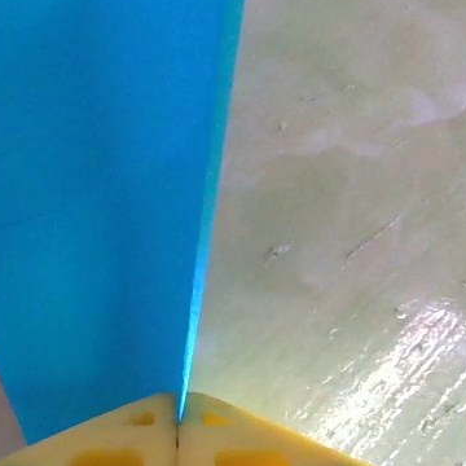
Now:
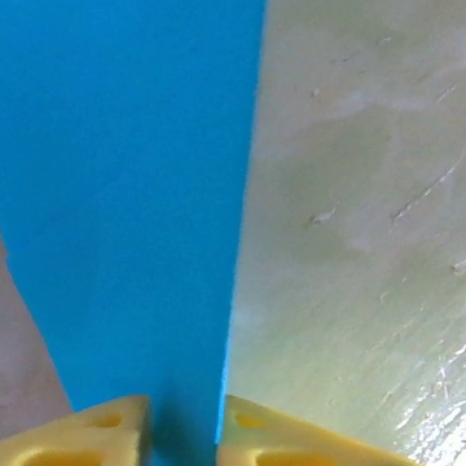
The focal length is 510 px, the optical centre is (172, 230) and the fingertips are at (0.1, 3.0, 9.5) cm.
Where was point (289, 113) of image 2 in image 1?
[256, 143]
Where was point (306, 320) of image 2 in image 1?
[258, 351]
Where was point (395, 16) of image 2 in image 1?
[359, 66]
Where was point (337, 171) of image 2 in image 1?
[297, 205]
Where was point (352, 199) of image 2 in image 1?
[310, 235]
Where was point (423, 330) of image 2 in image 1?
[367, 368]
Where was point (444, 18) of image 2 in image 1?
[401, 76]
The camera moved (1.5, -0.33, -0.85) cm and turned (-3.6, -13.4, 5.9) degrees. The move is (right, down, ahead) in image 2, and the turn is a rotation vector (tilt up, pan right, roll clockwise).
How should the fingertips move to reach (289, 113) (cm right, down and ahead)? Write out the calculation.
In image 1: (256, 143)
Lens distortion: small
Without the rotation = (256, 143) rotated by (3.6, 13.4, -5.9) degrees = (376, 87)
Disparity in x = 376 - 289 = 87 px
Pixels from centre = 376 - 172 = 204 px
Depth = (focal length * move right - pixels from centre * move ahead) / disparity = (510 * 1.5 - 204 * (-0.85)) / 87 = (765 - (-173.4)) / 87 = 938.4 / 87 = 10.8 cm
Right of the camera = (x - centre x) * depth / focal length = (289 - 172) * 10.8 / 510 = 2.5 cm
Down from the camera = (y - centre y) * depth / focal length = (113 - 230) * 10.8 / 510 = -2.5 cm
From the fingertips = (right, down, depth) - fingertips = (2.5, -2.5, 10.8) - (0.1, 3.0, 9.5) = (2.4, -5.5, 1.3) cm
Would closing now pinch that exact spot? no
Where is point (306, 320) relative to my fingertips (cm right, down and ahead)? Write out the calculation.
In image 1: (258, 351)
Lens distortion: small
Without the rotation = (258, 351) rotated by (3.6, 13.4, -5.9) degrees = (397, 309)
Disparity in x = 397 - 306 = 91 px
Pixels from centre = 397 - 172 = 225 px
Depth = (focal length * move right - pixels from centre * move ahead) / disparity = (510 * 1.5 - 225 * (-0.85)) / 91 = (765 - (-191.25)) / 91 = 956.25 / 91 = 10.5 cm
Right of the camera = (x - centre x) * depth / focal length = (306 - 172) * 10.5 / 510 = 2.8 cm
Down from the camera = (y - centre y) * depth / focal length = (320 - 230) * 10.5 / 510 = 1.9 cm
From the fingertips = (right, down, depth) - fingertips = (2.8, 1.9, 10.5) - (0.1, 3.0, 9.5) = (2.7, -1.1, 1.0) cm
Would closing now pinch that exact spot? maybe
